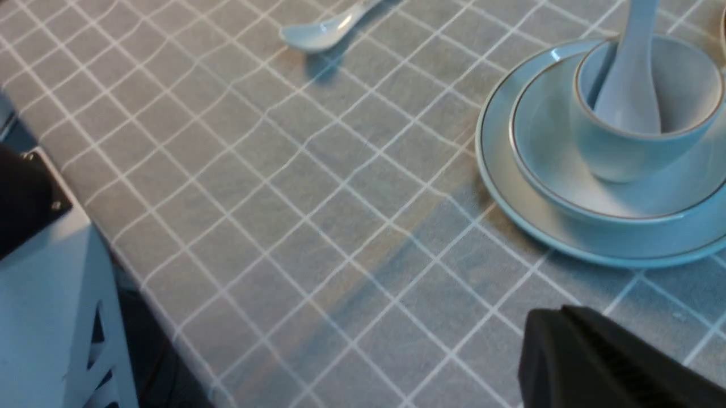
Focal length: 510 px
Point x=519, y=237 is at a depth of 34.3 cm.
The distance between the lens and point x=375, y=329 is 33.2 cm.
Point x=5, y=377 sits 36.6 cm from the camera.
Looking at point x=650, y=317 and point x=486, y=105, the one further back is point x=486, y=105.
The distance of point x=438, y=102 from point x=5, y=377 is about 37.6 cm.
